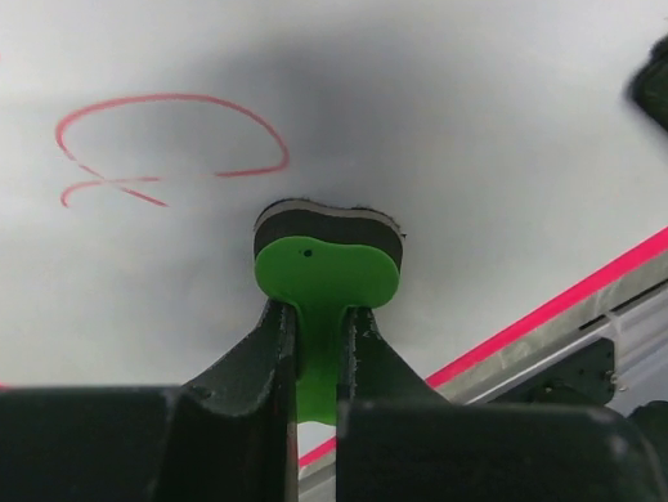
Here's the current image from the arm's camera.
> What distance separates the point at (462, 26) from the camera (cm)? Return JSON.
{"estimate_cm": 9.4}
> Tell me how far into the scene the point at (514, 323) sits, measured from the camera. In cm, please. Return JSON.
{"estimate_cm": 15.2}
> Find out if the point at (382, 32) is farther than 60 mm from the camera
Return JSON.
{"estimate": true}
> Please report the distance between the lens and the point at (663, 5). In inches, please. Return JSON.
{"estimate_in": 3.4}
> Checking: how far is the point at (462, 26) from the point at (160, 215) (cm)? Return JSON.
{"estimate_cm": 9.1}
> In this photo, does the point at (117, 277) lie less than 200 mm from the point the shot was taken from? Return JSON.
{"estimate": true}
